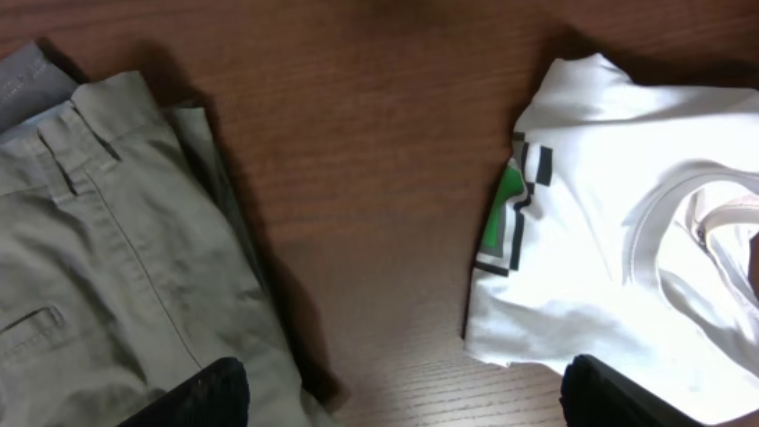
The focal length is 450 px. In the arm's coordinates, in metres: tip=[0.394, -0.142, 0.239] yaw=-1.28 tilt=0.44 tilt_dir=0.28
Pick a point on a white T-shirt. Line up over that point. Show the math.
White T-shirt: pixel (651, 175)
Going straight down, the gripper lands at: (401, 259)
Offset right in the picture ≈ 0.149 m
Offset up in the picture ≈ 0.060 m
Picture right, in the arm's axes = (cos(yaw), sin(yaw)) = (cos(-1.28), sin(-1.28)) = (0.287, -0.958)
Picture up, in the arm's axes = (-sin(yaw), cos(yaw)) = (0.958, 0.287)
Move = offset right * picture right + offset up * picture up = 0.149 * (0.287, -0.958) + 0.060 * (0.958, 0.287) = (0.100, -0.126) m
Goal = tip + move = (0.394, -0.142) + (0.100, -0.126) = (0.494, -0.268) m
Length of the move = sqrt(0.100^2 + (-0.126)^2) = 0.161 m
Lined up before the move (within 0.02 m)? 0.161 >= 0.02, so no
